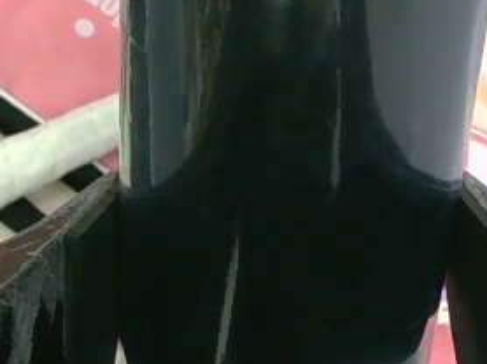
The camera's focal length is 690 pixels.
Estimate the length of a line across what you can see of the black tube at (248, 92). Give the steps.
Real size ≈ 5.7 cm
Edge pixels: (124, 90), (472, 97)
Apparent size = √((472 − 124)² + (97 − 90)²) = 348 px
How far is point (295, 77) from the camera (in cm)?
9.6
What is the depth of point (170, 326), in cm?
11.3
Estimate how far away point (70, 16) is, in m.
0.364
